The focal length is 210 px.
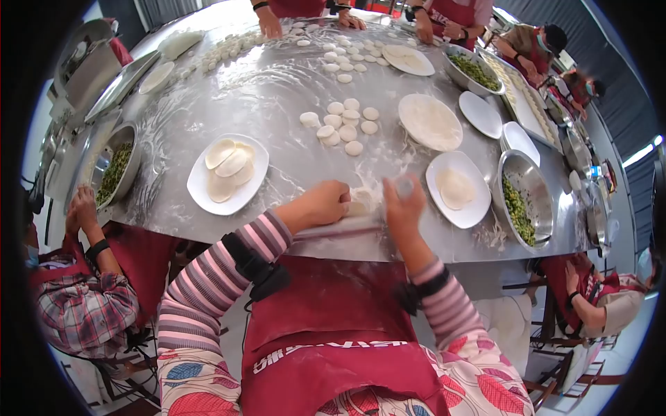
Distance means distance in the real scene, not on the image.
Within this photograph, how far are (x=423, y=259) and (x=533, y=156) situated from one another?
60.7 centimetres

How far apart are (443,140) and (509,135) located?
0.312 meters

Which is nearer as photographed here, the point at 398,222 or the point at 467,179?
the point at 398,222

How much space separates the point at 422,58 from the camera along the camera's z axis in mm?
586

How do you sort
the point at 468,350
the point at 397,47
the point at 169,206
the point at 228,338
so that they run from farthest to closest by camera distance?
the point at 228,338 → the point at 397,47 → the point at 169,206 → the point at 468,350

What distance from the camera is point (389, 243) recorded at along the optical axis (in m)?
0.408

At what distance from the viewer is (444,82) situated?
1.950 ft

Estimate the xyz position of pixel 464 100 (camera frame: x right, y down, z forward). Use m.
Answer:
(0.403, -0.368, 0.562)

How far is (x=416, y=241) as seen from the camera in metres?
0.329

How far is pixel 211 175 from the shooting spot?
1.275 ft

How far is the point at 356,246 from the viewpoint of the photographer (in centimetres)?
40.2

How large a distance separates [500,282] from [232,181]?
5.502 feet

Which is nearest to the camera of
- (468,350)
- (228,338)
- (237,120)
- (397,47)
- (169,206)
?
(468,350)

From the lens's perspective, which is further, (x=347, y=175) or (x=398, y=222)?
(x=347, y=175)

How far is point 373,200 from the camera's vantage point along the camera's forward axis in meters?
0.431

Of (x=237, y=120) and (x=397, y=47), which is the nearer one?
(x=237, y=120)

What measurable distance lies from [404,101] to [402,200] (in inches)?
11.54

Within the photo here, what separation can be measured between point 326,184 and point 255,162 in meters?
0.191

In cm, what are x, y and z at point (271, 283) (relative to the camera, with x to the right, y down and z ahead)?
(-10.5, 10.7, 28.3)

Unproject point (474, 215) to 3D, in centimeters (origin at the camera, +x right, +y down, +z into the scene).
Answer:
(31.4, 1.4, 44.4)

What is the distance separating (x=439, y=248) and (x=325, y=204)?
0.271 meters

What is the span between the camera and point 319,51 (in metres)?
0.564

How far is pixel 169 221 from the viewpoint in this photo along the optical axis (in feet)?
1.197
